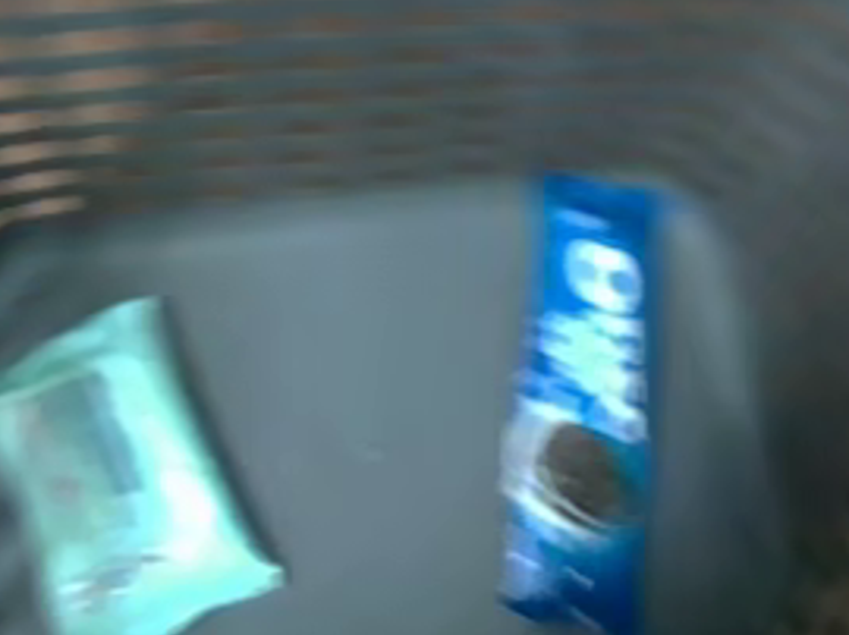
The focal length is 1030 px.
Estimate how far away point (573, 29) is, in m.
0.375
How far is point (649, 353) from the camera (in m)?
0.476
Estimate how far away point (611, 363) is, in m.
0.454
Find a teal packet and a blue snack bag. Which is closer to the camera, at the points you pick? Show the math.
Teal packet: pixel (83, 429), depth ≈ 39.8 cm
Blue snack bag: pixel (580, 444), depth ≈ 43.8 cm
Compare the depths: 39.8 < 43.8
Answer: teal packet
